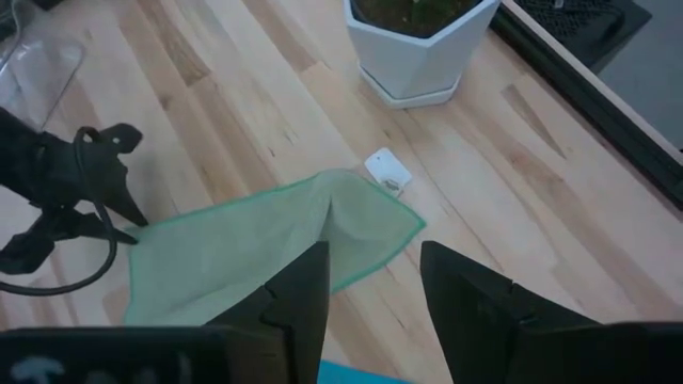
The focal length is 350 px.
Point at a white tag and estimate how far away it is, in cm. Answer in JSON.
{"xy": [390, 174], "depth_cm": 39.7}
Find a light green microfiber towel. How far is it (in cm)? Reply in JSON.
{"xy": [207, 255], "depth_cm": 40.8}
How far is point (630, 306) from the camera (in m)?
0.33
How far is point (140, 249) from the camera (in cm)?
42.5
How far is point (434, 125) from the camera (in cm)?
40.3
